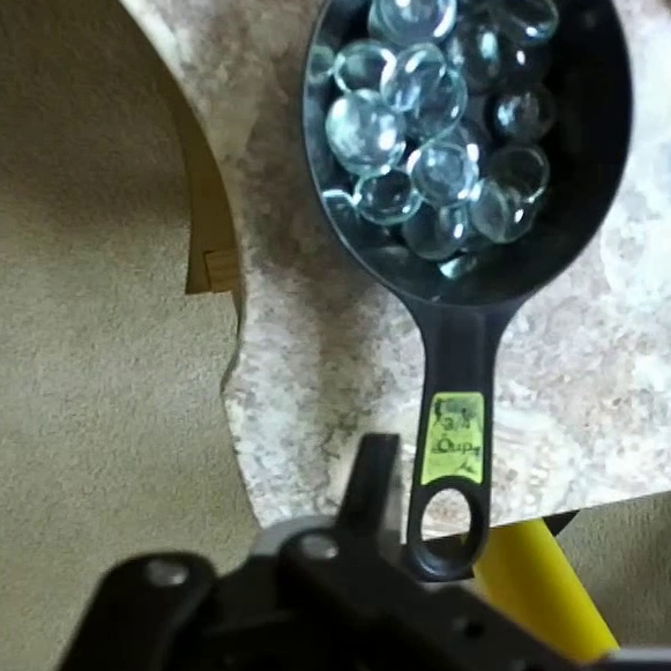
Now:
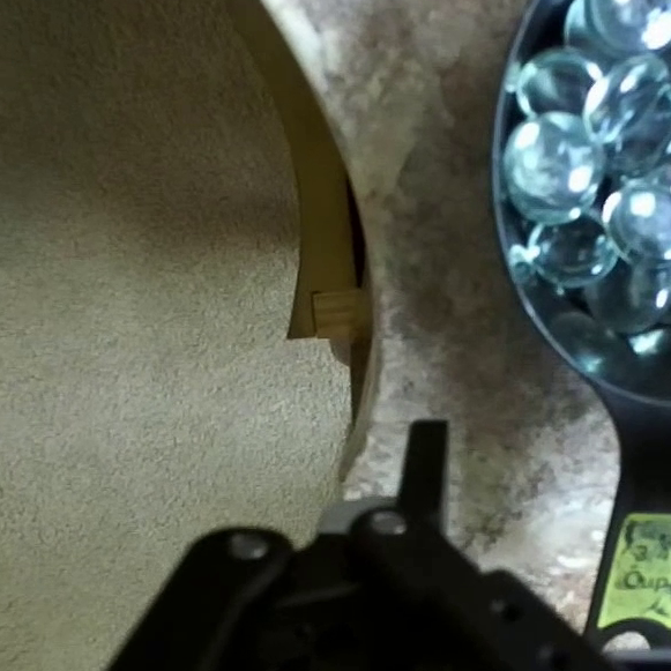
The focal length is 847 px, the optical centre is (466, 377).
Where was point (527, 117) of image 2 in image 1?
[343, 93]
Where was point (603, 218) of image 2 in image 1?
[407, 170]
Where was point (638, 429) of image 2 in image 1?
[435, 326]
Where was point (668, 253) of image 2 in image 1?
[458, 195]
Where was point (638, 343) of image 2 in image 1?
[444, 267]
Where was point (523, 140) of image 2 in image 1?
[339, 111]
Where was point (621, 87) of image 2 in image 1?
[407, 68]
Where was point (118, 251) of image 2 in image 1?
[27, 231]
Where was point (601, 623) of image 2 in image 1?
[423, 481]
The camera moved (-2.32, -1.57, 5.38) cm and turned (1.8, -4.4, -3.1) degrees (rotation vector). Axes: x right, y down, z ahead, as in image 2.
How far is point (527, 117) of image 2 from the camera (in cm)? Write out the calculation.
Same point in image 1: (343, 93)
Lens distortion: small
Corrected for the turn = (343, 93) rotated by (-1.8, 4.4, 3.1) degrees = (424, 120)
Parallax in x = 424 - 527 = -103 px
Pixels from centre = 424 - 466 = -42 px
Depth = (focal length * move right - pixels from centre * move ahead) / parallax = (847 * (-2.32) - (-42) * 5.38) / (-103) = (-1965.04 - (-225.96)) / (-103) = -1739.08 / (-103) = 16.9 cm
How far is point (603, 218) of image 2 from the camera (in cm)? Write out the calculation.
Same point in image 1: (407, 170)
Lens distortion: small
Corrected for the turn = (407, 170) rotated by (-1.8, 4.4, 3.1) degrees = (483, 197)
Parallax in x = 483 - 603 = -120 px
Pixels from centre = 483 - 466 = 17 px
Depth = (focal length * move right - pixels from centre * move ahead) / parallax = (847 * (-2.32) - 17 * 5.38) / (-120) = (-1965.04 - 91.46) / (-120) = -2056.5 / (-120) = 17.1 cm
